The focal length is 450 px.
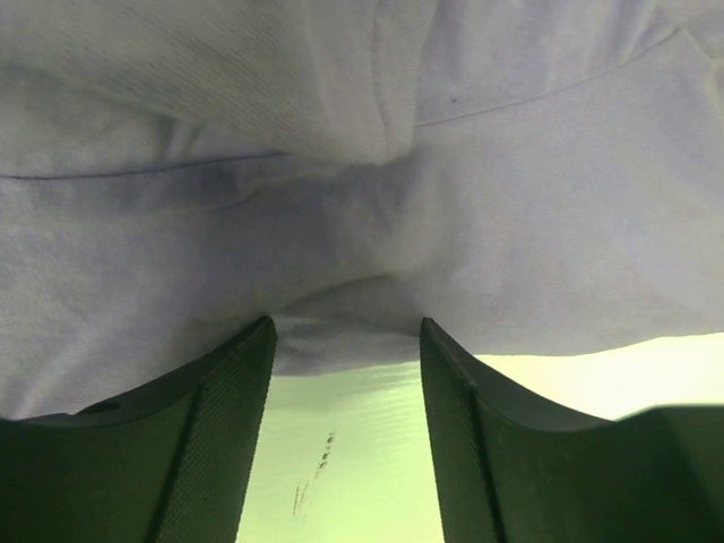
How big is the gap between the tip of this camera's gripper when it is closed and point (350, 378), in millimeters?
33

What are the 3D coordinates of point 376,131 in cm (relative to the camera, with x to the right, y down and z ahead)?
(0.4, -4.1, 12.7)

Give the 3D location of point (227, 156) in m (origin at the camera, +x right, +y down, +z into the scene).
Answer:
(-0.036, -0.032, 0.119)

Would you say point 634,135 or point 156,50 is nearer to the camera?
point 156,50

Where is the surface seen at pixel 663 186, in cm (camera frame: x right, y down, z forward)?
(11.9, -3.5, 17.3)

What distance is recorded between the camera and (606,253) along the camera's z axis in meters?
0.177

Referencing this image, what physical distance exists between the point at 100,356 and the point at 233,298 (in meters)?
0.042

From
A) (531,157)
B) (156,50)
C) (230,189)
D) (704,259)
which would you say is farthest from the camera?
(704,259)

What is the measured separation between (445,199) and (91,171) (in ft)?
0.332

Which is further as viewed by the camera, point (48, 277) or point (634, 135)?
point (634, 135)

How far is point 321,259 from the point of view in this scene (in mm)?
138

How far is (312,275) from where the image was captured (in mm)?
139

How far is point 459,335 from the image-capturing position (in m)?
0.172

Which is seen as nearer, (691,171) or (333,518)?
(691,171)

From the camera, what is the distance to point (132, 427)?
60 millimetres

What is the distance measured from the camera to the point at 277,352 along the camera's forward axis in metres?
0.153

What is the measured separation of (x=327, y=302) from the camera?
0.148 meters

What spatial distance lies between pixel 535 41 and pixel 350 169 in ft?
0.219

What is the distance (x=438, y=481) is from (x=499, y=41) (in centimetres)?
12.2

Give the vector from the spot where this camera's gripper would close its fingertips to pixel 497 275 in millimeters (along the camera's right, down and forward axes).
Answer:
(56, -17, 14)

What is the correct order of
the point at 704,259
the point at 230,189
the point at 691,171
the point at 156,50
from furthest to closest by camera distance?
the point at 704,259 > the point at 691,171 > the point at 230,189 > the point at 156,50

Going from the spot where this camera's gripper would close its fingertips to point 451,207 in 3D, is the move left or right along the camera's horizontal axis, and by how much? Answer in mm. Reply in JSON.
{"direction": "right", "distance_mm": 36}

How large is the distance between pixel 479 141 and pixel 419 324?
0.067 meters

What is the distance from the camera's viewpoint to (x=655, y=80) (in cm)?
15.1

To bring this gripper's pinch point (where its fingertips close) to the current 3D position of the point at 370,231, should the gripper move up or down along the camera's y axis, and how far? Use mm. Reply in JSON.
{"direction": "up", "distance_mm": 30}

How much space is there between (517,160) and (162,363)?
0.433 ft

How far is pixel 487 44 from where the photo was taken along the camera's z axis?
0.413 feet
